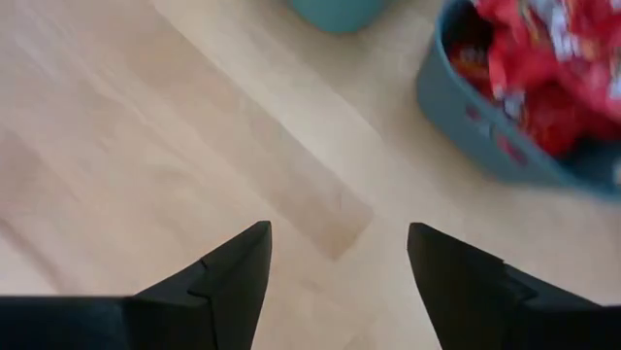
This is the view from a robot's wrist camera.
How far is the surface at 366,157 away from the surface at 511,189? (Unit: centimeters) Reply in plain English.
About 11 cm apart.
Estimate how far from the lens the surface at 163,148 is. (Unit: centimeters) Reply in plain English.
About 23 cm.
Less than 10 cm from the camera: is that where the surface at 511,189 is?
no
